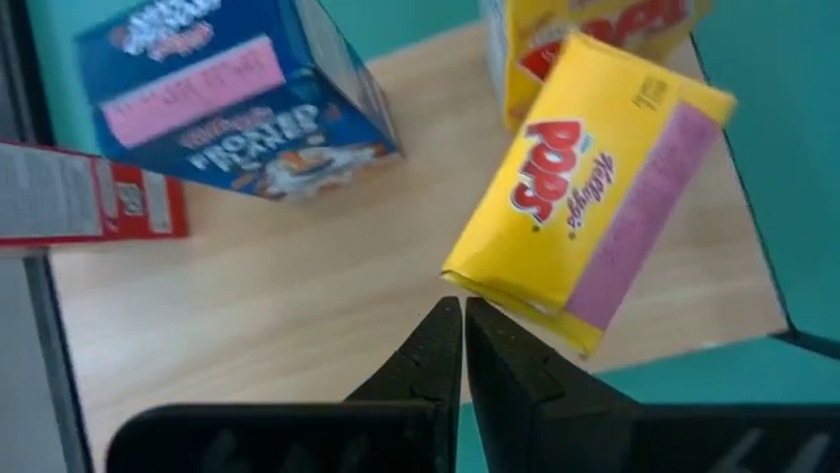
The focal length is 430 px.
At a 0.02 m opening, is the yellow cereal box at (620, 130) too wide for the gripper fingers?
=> yes
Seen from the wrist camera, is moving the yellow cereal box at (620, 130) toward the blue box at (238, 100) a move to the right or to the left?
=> left
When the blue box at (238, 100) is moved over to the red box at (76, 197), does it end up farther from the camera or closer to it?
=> farther
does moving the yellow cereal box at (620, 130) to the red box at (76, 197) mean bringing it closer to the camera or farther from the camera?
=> farther
